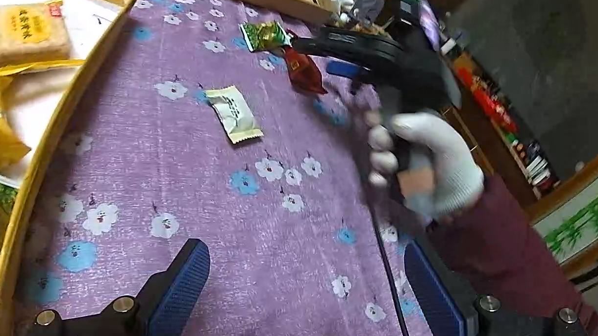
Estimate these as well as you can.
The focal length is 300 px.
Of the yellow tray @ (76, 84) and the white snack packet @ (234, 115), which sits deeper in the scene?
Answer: white snack packet
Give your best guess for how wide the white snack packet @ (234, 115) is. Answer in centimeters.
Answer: 2.7
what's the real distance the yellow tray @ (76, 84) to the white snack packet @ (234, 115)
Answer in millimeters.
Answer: 128
